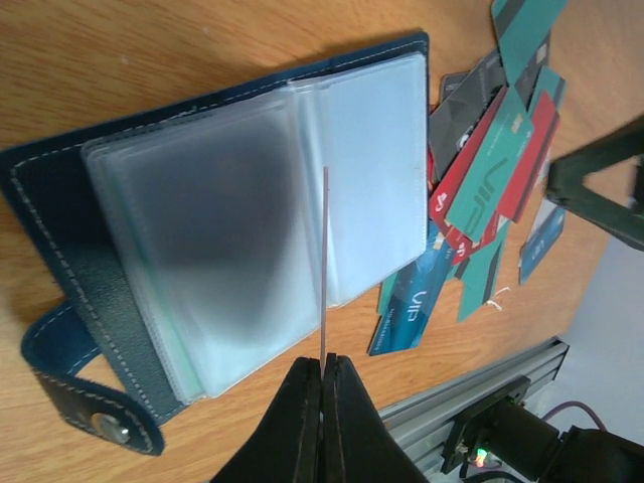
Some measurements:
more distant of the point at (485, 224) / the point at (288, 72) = the point at (485, 224)
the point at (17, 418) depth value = 11.1 cm
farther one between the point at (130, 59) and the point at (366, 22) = the point at (366, 22)
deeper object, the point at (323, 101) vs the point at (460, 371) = the point at (460, 371)
